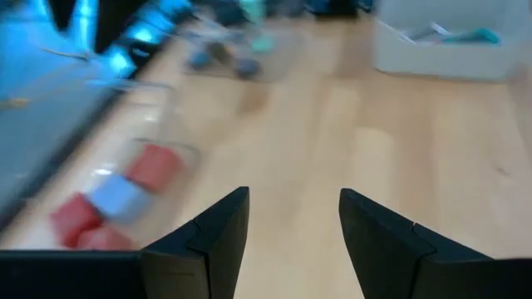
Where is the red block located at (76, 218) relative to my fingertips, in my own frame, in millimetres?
246mm left, 133mm down, 181mm forward
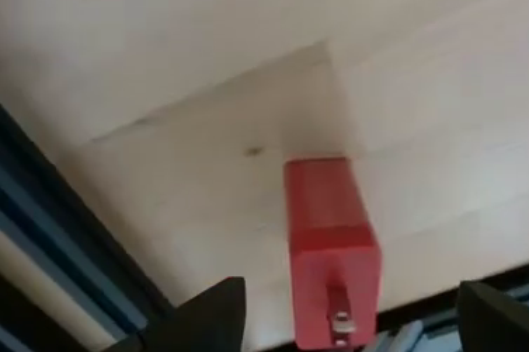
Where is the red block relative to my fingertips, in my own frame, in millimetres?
3mm left, 3mm up, 27mm forward
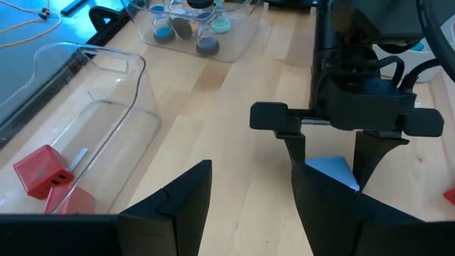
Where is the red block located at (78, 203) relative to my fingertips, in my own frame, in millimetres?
184mm left, 113mm down, 120mm forward
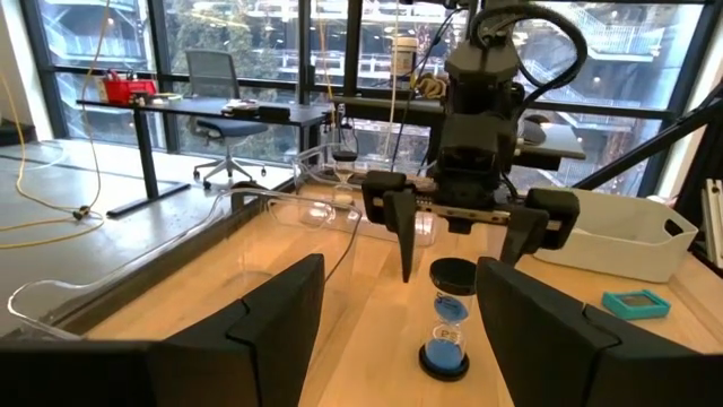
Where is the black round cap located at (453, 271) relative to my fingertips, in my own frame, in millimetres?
64mm right, 101mm down, 174mm forward
